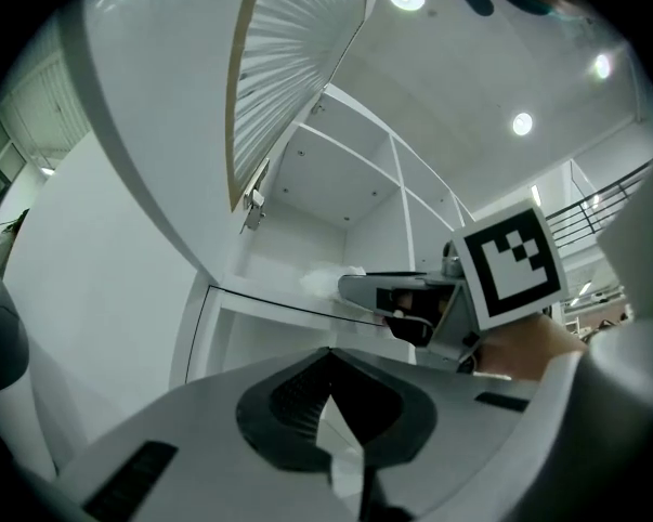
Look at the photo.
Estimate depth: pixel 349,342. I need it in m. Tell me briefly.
0.361 metres or so.
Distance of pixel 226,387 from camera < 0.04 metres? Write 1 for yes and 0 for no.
0
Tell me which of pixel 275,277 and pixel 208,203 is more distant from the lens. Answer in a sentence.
Pixel 275,277 is further.
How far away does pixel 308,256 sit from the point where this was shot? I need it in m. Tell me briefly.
Around 0.474 metres.
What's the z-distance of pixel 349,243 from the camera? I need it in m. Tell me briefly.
Approximately 0.524 metres.
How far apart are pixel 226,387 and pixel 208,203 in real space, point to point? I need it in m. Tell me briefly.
About 0.087 metres.
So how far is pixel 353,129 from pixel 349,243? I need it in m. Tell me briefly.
About 0.436 metres, straight-line.
